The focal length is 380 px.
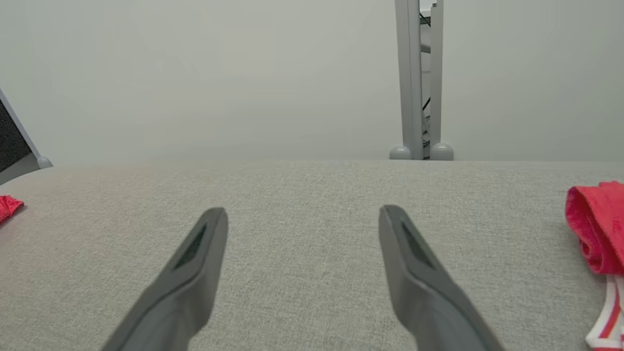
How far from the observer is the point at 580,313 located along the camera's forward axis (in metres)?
0.206

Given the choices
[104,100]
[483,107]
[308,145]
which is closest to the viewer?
[483,107]

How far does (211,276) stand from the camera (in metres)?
0.086

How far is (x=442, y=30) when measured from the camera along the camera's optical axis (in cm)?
57.9

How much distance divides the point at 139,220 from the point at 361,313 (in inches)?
9.84

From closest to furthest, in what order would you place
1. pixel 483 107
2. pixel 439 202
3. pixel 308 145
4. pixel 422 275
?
pixel 422 275 < pixel 439 202 < pixel 483 107 < pixel 308 145

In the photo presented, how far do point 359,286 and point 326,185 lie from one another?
14.8 cm

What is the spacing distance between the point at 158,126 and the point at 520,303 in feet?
2.580

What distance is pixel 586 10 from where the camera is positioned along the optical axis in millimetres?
509

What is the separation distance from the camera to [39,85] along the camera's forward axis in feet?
2.838

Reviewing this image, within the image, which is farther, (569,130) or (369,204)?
(569,130)

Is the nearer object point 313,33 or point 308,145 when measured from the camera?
point 313,33

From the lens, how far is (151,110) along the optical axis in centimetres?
80.7

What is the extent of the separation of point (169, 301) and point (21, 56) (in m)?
1.038

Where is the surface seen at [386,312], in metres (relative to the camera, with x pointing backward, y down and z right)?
(-0.223, 0.082, 0.044)

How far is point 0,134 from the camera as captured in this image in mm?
1558

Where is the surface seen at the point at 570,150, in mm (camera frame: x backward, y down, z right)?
(-611, -40, 414)

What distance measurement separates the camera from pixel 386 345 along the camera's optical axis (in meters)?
0.205

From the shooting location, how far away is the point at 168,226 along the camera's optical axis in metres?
0.347

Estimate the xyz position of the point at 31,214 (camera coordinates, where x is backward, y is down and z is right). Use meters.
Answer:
(-0.423, 0.045, -0.330)

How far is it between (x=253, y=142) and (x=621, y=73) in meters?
0.609

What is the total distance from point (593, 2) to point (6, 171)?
2.029 m
